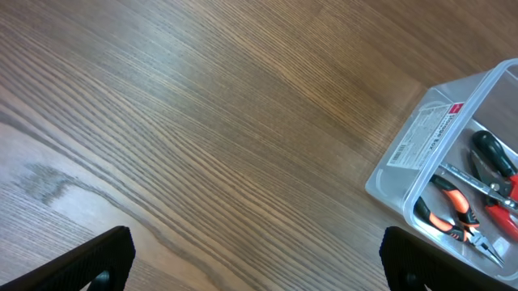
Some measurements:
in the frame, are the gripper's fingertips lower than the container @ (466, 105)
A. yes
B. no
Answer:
A. yes
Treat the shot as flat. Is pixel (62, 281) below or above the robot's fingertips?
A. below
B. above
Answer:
A. below
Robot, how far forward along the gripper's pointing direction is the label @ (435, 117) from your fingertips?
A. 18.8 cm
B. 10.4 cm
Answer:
A. 18.8 cm
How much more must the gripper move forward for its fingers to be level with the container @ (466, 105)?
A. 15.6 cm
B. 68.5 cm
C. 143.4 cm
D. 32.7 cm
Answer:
A. 15.6 cm
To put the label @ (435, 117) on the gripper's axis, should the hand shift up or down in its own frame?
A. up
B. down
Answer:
B. down
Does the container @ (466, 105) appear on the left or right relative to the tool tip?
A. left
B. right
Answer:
B. right
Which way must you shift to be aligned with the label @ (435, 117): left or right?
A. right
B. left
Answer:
A. right
